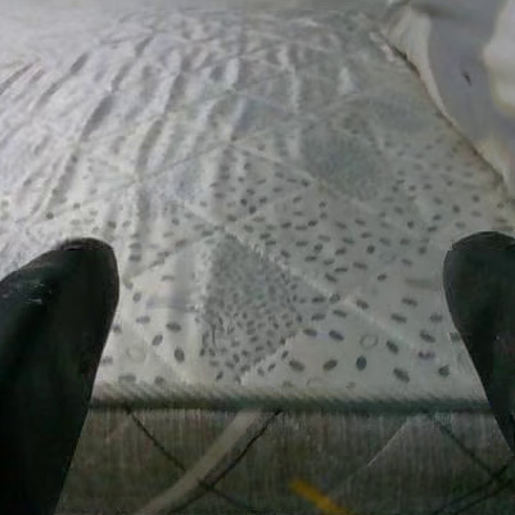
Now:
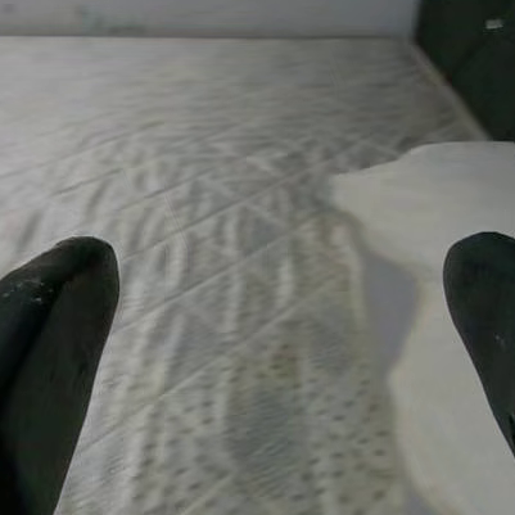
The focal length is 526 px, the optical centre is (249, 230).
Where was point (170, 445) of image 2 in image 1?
[246, 169]
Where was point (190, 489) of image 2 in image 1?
[273, 194]
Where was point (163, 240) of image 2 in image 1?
[215, 64]
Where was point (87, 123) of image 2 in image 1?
[127, 8]
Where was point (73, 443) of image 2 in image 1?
on the gripper
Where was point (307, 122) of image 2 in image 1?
[346, 0]
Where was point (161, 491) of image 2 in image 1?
[242, 195]
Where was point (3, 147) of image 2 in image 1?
[45, 23]
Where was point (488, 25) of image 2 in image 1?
out of view
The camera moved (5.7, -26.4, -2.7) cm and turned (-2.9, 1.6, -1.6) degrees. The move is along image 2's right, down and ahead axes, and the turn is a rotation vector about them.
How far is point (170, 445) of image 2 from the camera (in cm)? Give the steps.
In image 1: (246, 169)
Lens distortion: small
Without the rotation = (246, 169) rotated by (2.9, -1.6, 1.6) degrees = (233, 142)
Parallax in y = 142 - 445 = -303 px
Pixels from centre = 142 - 230 = -88 px
Depth = (focal length · move down - pixels from centre · move ahead) / parallax = (526 · (-26.4) - (-88) · (-2.7)) / (-303) = (-13886.4 - 237.6) / (-303) = -14124 / (-303) = 46.6 cm
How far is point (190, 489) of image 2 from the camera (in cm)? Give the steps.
In image 1: (273, 194)
Lens distortion: small
Without the rotation = (273, 194) rotated by (2.9, -1.6, 1.6) degrees = (260, 168)
Parallax in y = 168 - 489 = -321 px
Pixels from centre = 168 - 230 = -62 px
Depth = (focal length · move down - pixels from centre · move ahead) / parallax = (526 · (-26.4) - (-62) · (-2.7)) / (-321) = (-13886.4 - 167.4) / (-321) = -14053.8 / (-321) = 43.8 cm
